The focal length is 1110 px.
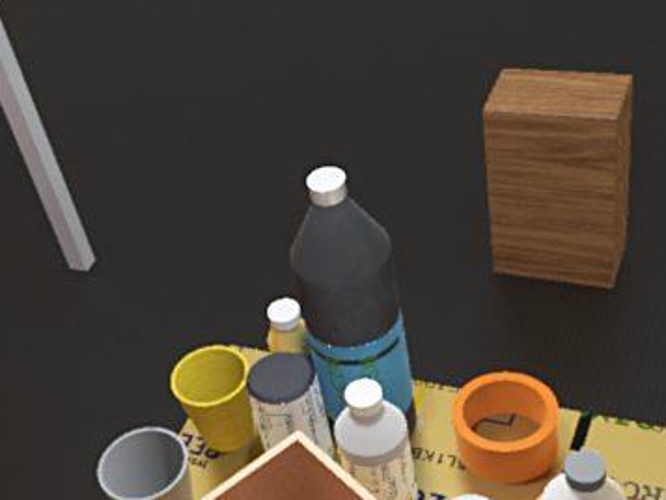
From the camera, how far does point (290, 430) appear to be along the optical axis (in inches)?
40.77

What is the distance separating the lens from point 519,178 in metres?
2.342

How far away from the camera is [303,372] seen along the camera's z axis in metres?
1.031

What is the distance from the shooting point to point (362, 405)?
949 mm

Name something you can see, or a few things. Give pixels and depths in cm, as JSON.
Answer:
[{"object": "can", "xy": [288, 400], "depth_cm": 101.1}]
